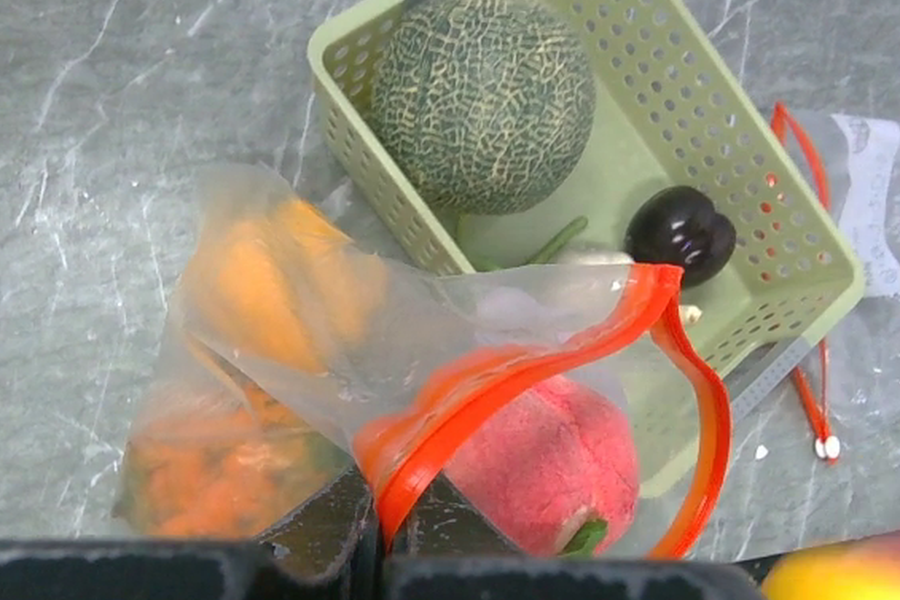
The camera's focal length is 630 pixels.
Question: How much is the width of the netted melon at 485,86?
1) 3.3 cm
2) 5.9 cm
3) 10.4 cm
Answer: 3

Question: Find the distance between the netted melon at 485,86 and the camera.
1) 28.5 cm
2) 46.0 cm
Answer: 1

